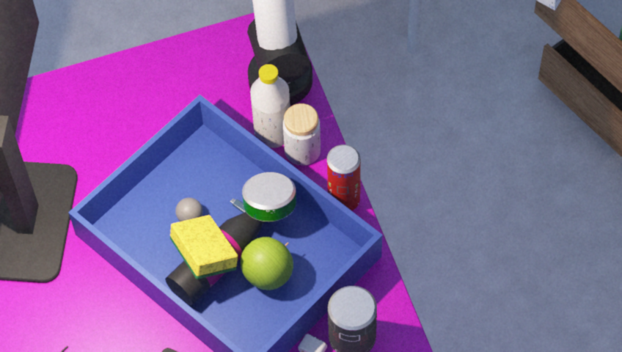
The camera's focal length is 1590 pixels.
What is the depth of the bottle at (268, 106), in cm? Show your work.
Actual size ~ 6.1 cm
Endpoints: (251, 106), (289, 106)
Apparent size = 289 - 251 = 38 px
Depth = focal length * actual size / apparent size = 1590 * 6.1 / 38 = 255.2 cm
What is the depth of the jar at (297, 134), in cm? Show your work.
Actual size ~ 5.8 cm
Endpoints: (284, 135), (320, 133)
Apparent size = sqrt((320 - 284)**2 + (135 - 133)**2) = 36 px
Depth = focal length * actual size / apparent size = 1590 * 5.8 / 36 = 256.2 cm
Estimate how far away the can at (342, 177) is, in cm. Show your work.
Actual size ~ 5.2 cm
Endpoints: (327, 177), (360, 177)
Apparent size = 360 - 327 = 33 px
Depth = focal length * actual size / apparent size = 1590 * 5.2 / 33 = 250.5 cm
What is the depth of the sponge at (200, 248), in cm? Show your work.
Actual size ~ 7.5 cm
Endpoints: (184, 259), (223, 234)
Apparent size = sqrt((223 - 184)**2 + (259 - 234)**2) = 46 px
Depth = focal length * actual size / apparent size = 1590 * 7.5 / 46 = 259.2 cm
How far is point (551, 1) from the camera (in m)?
2.65
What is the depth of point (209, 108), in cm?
262.6
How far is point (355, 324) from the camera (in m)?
2.38
